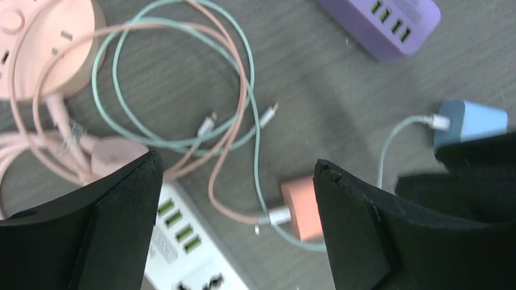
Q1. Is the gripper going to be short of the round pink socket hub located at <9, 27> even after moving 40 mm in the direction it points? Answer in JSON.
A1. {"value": true}

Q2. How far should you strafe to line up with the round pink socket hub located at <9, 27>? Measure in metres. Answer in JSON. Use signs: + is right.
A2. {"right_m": -0.144}

